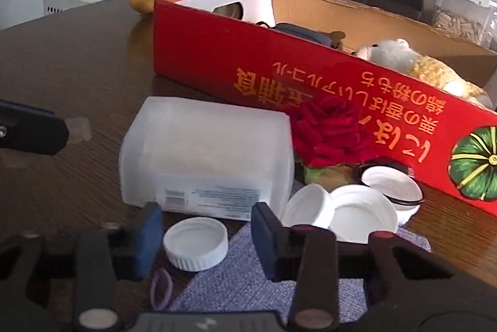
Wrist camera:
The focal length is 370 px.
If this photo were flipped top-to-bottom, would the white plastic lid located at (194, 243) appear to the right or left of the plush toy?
Left

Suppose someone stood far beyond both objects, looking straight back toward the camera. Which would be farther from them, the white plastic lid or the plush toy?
The white plastic lid

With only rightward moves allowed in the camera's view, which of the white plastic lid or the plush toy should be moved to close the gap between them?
The white plastic lid

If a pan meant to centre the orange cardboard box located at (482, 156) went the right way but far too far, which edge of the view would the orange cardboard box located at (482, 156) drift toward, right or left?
Left

